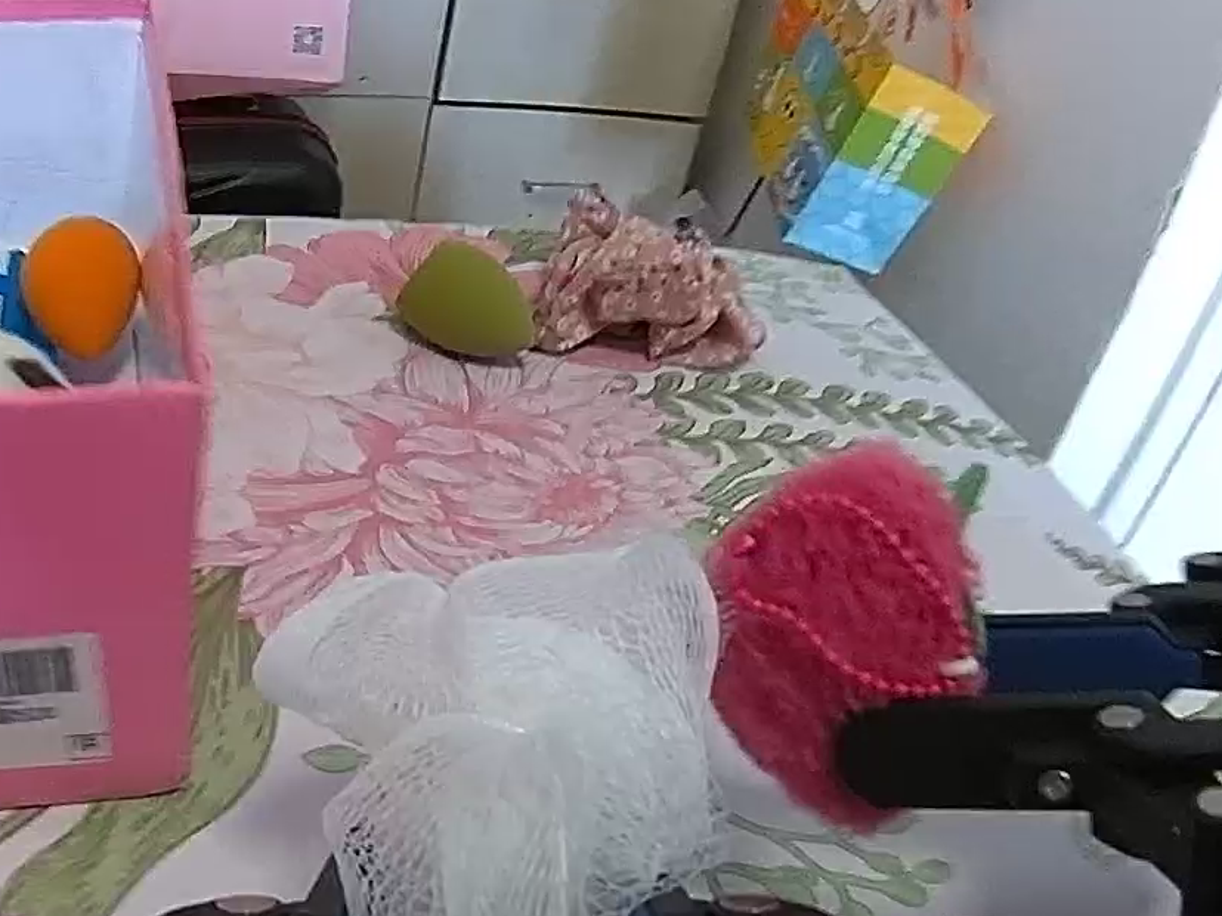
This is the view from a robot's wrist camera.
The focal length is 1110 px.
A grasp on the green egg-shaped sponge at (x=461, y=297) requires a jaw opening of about 5.1 cm.
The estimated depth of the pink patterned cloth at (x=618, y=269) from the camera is 41.2 cm.
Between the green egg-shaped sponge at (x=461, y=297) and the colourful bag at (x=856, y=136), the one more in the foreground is the green egg-shaped sponge.
